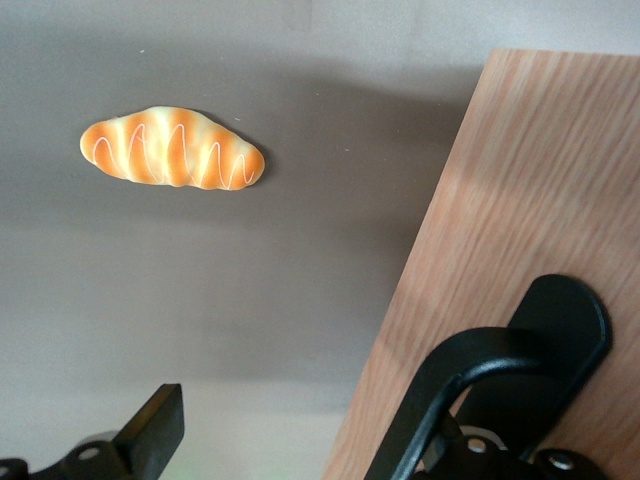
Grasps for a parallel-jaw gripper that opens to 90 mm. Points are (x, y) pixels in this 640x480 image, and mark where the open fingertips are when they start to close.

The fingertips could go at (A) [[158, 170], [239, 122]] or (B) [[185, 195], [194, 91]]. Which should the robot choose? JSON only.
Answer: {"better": "B", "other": "finger_hits_object"}

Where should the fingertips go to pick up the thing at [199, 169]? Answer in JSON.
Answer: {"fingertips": [[179, 92], [180, 191]]}

